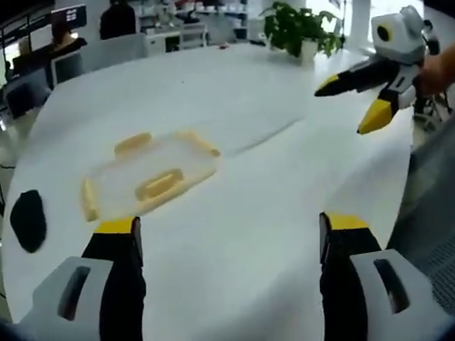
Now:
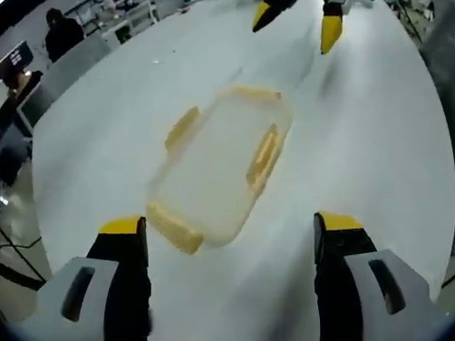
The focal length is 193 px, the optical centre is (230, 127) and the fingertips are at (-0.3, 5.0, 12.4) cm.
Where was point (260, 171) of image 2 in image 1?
[151, 196]
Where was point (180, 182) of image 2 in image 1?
[111, 178]
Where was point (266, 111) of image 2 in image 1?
[194, 158]
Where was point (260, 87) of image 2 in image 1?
[206, 140]
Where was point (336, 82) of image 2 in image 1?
[276, 160]
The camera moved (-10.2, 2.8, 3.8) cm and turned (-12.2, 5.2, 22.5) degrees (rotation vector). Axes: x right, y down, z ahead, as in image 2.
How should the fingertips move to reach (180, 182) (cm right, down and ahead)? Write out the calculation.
Same point in image 1: (111, 178)
Lens distortion: too large to triangulate
Estimated depth ≈ 18.8 cm
Right of the camera ≈ -5.1 cm
Down from the camera ≈ 5.7 cm
Offset = (right, down, depth) - fingertips = (-5.1, 5.7, 18.8) - (-0.3, 5.0, 12.4) = (-4.8, 0.7, 6.4) cm
Would the fingertips close on that exact spot? no
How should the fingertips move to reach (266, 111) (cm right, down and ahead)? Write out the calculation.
Same point in image 1: (194, 158)
Lens distortion: small
With the camera's turn undone = (194, 158) rotated by (12.2, -5.2, -22.5) degrees = (184, 133)
Shift in x = 184 - 266 = -82 px
Pixels from centre = 184 - 230 = -46 px
Depth = (focal length * move right - pixels from centre * move ahead) / shift = (193 * (-10.2) - (-46) * 3.8) / (-82) = (-1968.6 - (-174.8)) / (-82) = -1793.8 / (-82) = 21.9 cm
Right of the camera = (x - centre x) * depth / focal length = (266 - 230) * 21.9 / 193 = 4.1 cm
Down from the camera = (y - centre y) * depth / focal length = (111 - 127) * 21.9 / 193 = -1.8 cm
Offset = (right, down, depth) - fingertips = (4.1, -1.8, 21.9) - (-0.3, 5.0, 12.4) = (4.4, -6.8, 9.5) cm
Would the fingertips close on that exact spot? no
